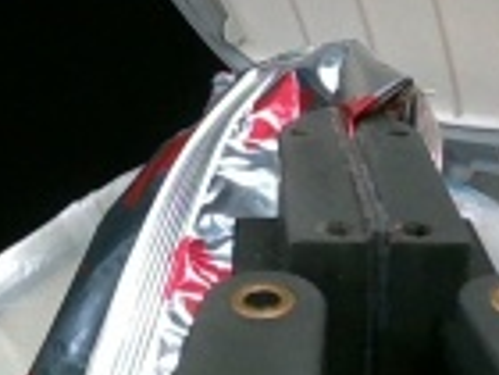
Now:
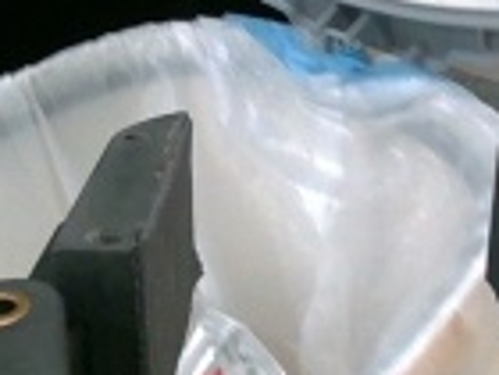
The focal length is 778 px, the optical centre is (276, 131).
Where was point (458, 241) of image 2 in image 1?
hidden
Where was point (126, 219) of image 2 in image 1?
on the gripper
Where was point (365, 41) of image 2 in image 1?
hidden
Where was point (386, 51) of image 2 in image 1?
hidden
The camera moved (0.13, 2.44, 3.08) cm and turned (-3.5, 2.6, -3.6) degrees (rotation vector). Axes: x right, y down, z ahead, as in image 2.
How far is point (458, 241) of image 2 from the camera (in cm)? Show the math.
Same point in image 1: hidden, so can't triangulate
Depth ~ 23.6 cm
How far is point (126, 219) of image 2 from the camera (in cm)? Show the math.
Same point in image 1: it moves with the camera, so can't triangulate
Depth ~ 7.8 cm
